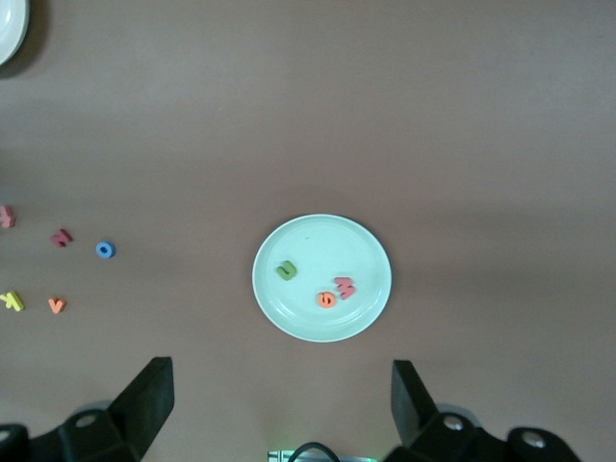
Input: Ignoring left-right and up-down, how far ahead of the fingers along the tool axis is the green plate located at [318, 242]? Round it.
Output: roughly 0.37 meters
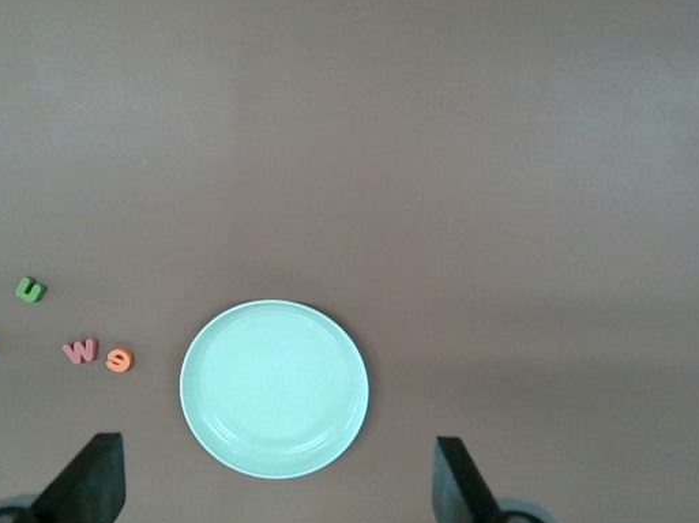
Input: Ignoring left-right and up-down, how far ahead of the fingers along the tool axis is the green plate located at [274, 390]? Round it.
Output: roughly 0.39 meters
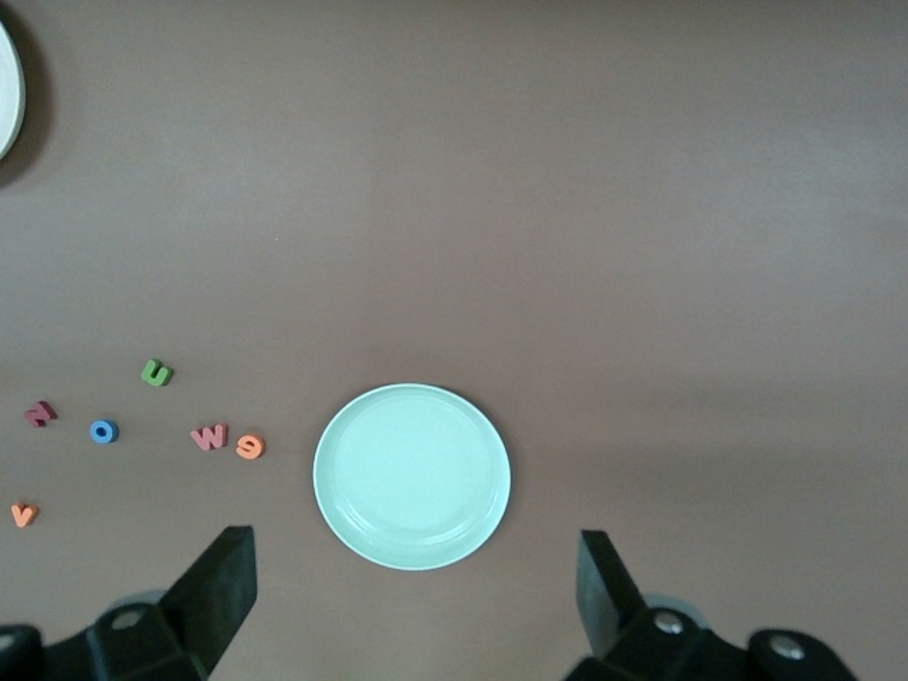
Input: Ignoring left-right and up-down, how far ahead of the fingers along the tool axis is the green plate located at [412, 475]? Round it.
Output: roughly 0.39 meters
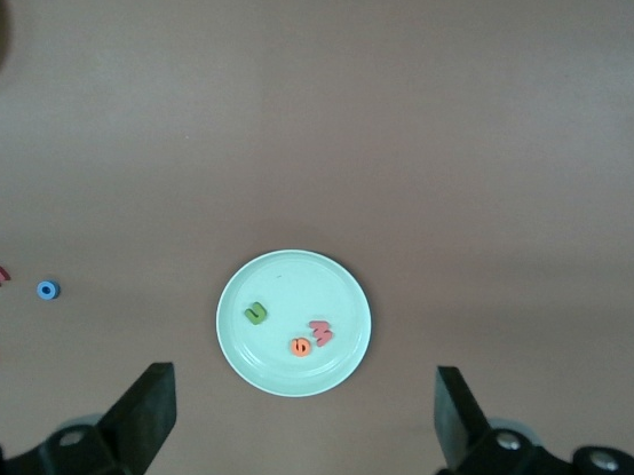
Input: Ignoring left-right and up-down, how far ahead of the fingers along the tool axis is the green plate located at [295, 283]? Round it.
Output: roughly 0.41 meters
